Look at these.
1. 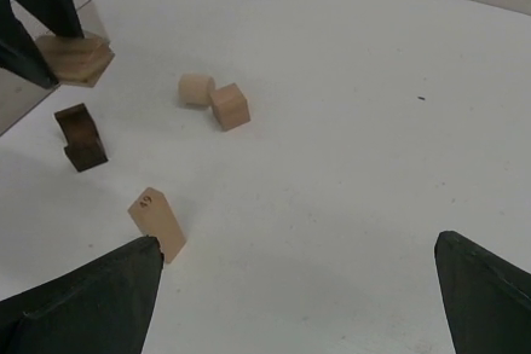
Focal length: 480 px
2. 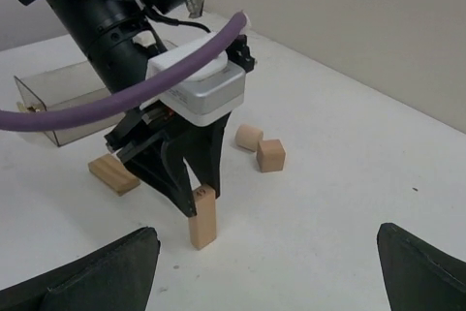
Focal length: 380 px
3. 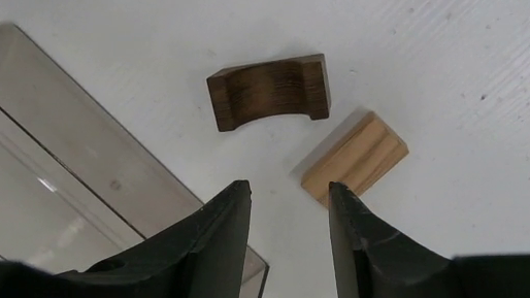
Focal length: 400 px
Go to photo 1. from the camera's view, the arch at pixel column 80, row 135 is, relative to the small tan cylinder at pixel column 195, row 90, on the left.
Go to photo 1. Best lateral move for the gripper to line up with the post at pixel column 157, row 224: left.
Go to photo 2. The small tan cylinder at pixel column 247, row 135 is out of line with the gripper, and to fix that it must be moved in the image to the right.
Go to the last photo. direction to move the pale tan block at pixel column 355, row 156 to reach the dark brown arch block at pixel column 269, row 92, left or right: left
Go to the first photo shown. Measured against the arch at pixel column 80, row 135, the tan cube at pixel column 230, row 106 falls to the right in the image.
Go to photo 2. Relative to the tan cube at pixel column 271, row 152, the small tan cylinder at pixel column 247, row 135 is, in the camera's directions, 3.3 cm left, 2.6 cm up and 2.8 cm forward.
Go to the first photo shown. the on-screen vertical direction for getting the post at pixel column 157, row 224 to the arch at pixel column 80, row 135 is up
